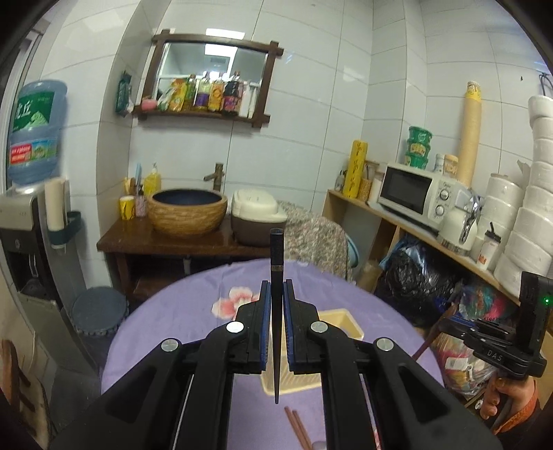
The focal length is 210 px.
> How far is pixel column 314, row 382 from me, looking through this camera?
The range from the camera to pixel column 314, row 382 is 31.7 cm.
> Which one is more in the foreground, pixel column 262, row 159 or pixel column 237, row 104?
Of pixel column 262, row 159 and pixel column 237, row 104, the camera is closer to pixel column 237, row 104.
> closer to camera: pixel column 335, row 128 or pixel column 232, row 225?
Between pixel column 335, row 128 and pixel column 232, row 225, the one that comes first in depth is pixel column 232, row 225.
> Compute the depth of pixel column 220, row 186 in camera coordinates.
The image puts pixel column 220, row 186 at a depth of 110.5 cm.
